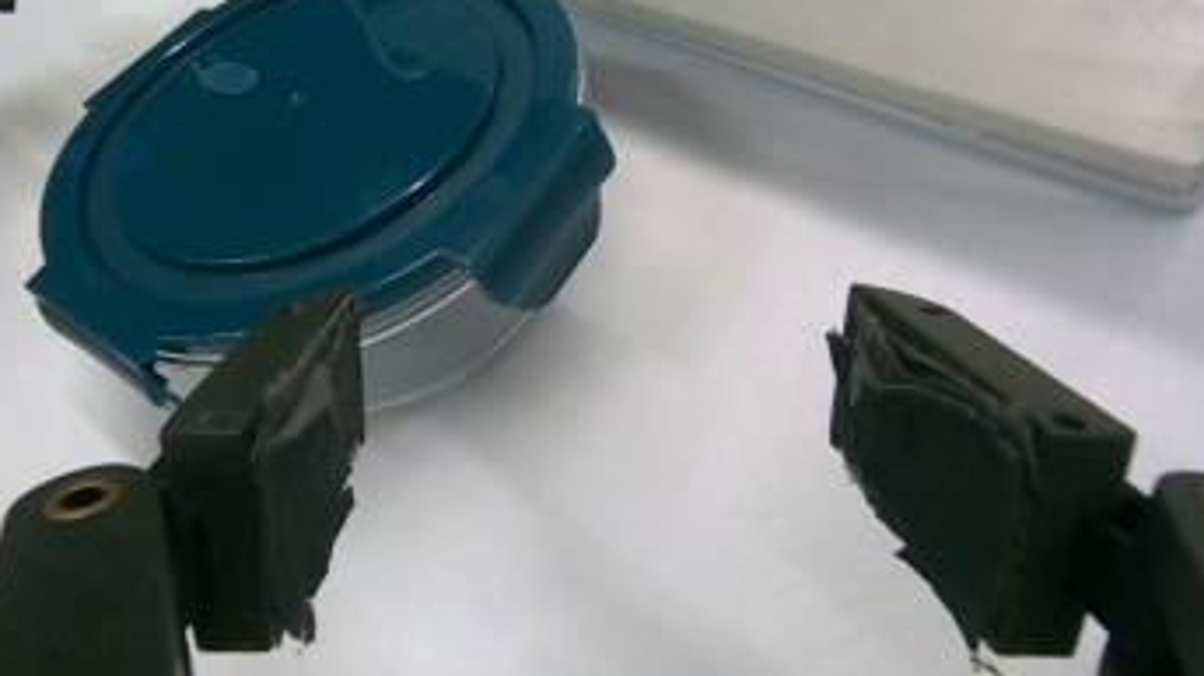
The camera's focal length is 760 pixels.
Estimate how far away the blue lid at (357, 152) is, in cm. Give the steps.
Actual size ≈ 14.0 cm
Endpoints: (44, 227), (575, 100)
Apparent size = √((575 − 44)² + (227 − 100)²) = 546 px
Distance from the camera = focal length × actual size / apparent size = 760 × 14.0 / 546 = 19.5 cm
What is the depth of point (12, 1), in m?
0.31
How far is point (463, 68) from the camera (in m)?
0.19
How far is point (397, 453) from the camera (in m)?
0.21
